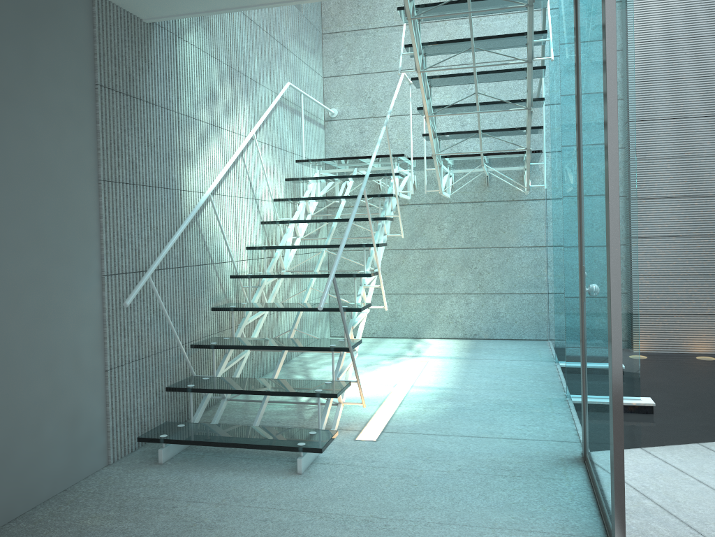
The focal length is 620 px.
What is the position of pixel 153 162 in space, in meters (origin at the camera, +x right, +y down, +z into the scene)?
(-0.99, -0.41, 3.00)

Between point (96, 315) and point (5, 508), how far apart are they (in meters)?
0.78

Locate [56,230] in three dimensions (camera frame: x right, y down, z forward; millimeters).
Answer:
(-1157, -64, 2376)

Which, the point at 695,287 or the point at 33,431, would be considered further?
the point at 695,287

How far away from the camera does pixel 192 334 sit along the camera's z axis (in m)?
3.33

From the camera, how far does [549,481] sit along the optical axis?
2.35 metres

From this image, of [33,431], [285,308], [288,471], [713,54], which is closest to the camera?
[33,431]

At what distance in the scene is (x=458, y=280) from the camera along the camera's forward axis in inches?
217

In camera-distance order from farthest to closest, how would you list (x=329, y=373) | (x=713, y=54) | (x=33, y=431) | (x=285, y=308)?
(x=713, y=54)
(x=329, y=373)
(x=285, y=308)
(x=33, y=431)

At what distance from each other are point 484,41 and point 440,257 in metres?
2.28

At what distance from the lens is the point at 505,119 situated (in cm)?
537

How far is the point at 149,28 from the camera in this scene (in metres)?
2.99

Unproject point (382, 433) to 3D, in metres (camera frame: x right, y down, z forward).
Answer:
(0.12, 0.89, 2.97)

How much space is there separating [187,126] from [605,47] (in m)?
2.26

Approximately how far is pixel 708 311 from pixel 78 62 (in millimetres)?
4714

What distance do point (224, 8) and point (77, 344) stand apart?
1.60m

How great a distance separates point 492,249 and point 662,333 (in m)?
1.50

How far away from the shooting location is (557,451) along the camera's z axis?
2.66m

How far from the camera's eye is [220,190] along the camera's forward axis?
12.1 ft

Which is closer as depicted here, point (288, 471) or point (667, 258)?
point (288, 471)

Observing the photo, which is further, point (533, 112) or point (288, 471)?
point (533, 112)

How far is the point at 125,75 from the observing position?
9.18ft

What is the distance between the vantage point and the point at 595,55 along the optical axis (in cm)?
198
